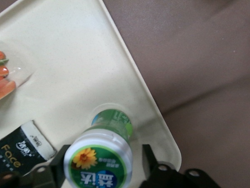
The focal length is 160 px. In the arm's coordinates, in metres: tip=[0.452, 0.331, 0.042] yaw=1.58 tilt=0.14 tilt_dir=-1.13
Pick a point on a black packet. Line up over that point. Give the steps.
Black packet: at (18, 150)
Spot straight below the gripper: (107, 149)
Offset right in the picture ≈ -0.114 m
Offset up in the picture ≈ -0.019 m
Picture right, in the arm's axes = (cos(yaw), sin(yaw)) = (cos(1.58), sin(1.58)) = (-0.009, 1.000)
Picture up, in the arm's axes = (-sin(yaw), cos(yaw)) = (-1.000, -0.009)
Move = offset right · picture right + offset up · picture up = -0.114 · (-0.009, 1.000) + (-0.019) · (-1.000, -0.009) = (0.020, -0.114) m
Target = tip + move = (0.452, 0.331) + (0.020, -0.114) = (0.472, 0.217) m
Length of the move = √(0.020² + (-0.114)²) = 0.116 m
Lined up before the move (within 0.02 m)? 0.116 ≥ 0.02, so no
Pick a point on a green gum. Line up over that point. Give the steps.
Green gum: at (101, 154)
Spot straight below the gripper: (107, 149)
Offset right in the picture ≈ 0.003 m
Offset up in the picture ≈ 0.015 m (measured parallel to the ground, though from here the point appears below the landing spot)
Picture right, in the arm's axes = (cos(yaw), sin(yaw)) = (cos(1.58), sin(1.58)) = (-0.009, 1.000)
Picture up, in the arm's axes = (-sin(yaw), cos(yaw)) = (-1.000, -0.009)
Move = offset right · picture right + offset up · picture up = 0.003 · (-0.009, 1.000) + 0.015 · (-1.000, -0.009) = (-0.015, 0.003) m
Target = tip + move = (0.452, 0.331) + (-0.015, 0.003) = (0.437, 0.334) m
Length of the move = √((-0.015)² + 0.003²) = 0.015 m
Lined up before the move (within 0.02 m)? 0.015 < 0.02, so yes
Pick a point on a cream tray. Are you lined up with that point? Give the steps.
Cream tray: at (66, 55)
Spot straight below the gripper: (107, 149)
Offset right in the picture ≈ -0.056 m
Offset up in the picture ≈ 0.091 m
Picture right, in the arm's axes = (cos(yaw), sin(yaw)) = (cos(1.58), sin(1.58)) = (-0.009, 1.000)
Picture up, in the arm's axes = (-sin(yaw), cos(yaw)) = (-1.000, -0.009)
Move = offset right · picture right + offset up · picture up = -0.056 · (-0.009, 1.000) + 0.091 · (-1.000, -0.009) = (-0.090, -0.057) m
Target = tip + move = (0.452, 0.331) + (-0.090, -0.057) = (0.362, 0.274) m
Length of the move = √((-0.090)² + (-0.057)²) = 0.107 m
Lined up (within 0.02 m)? 0.107 ≥ 0.02, so no
